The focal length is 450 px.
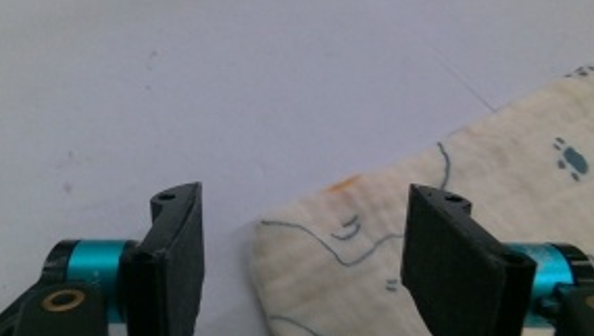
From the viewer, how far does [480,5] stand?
0.737 feet

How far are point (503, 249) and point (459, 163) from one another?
8.9cm

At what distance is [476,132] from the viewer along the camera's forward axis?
0.560 feet

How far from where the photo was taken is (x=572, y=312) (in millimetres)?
66

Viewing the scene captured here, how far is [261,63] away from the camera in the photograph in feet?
0.564

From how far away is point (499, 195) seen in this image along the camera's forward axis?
0.507 feet

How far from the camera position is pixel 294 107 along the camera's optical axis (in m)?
0.162

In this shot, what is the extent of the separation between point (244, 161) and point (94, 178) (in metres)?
0.045

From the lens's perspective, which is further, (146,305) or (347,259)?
(347,259)

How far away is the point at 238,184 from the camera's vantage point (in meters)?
0.137

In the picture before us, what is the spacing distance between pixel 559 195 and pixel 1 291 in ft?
0.565

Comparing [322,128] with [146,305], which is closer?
[146,305]

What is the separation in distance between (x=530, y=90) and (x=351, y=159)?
90 millimetres

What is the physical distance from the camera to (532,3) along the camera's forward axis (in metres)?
0.235

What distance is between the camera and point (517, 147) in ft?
0.558

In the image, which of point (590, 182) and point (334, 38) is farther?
point (334, 38)

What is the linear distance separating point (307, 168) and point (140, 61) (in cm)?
7.2

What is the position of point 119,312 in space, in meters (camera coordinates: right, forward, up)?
(-0.029, 0.071, -0.024)

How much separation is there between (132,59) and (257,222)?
0.259 feet

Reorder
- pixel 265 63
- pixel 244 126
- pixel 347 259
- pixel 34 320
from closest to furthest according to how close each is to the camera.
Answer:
pixel 34 320 < pixel 347 259 < pixel 244 126 < pixel 265 63

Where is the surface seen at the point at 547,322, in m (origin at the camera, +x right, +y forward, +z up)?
(0.040, 0.075, -0.025)

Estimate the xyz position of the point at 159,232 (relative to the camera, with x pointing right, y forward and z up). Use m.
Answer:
(-0.024, 0.077, -0.011)

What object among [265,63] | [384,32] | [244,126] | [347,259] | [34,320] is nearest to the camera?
[34,320]
